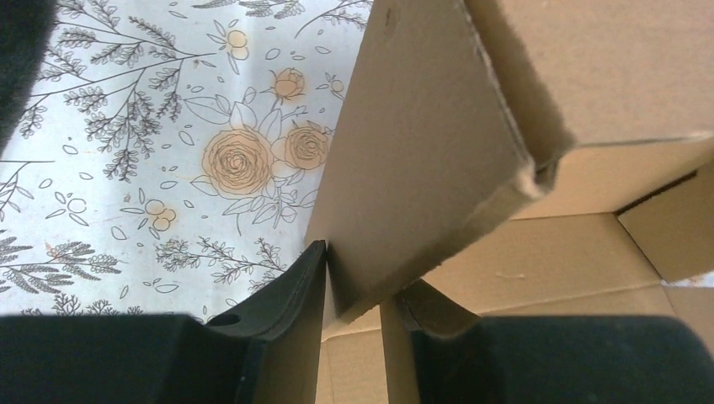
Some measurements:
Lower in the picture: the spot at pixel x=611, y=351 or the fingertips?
the spot at pixel x=611, y=351
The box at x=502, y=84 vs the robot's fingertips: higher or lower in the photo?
higher
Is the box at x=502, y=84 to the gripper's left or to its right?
right
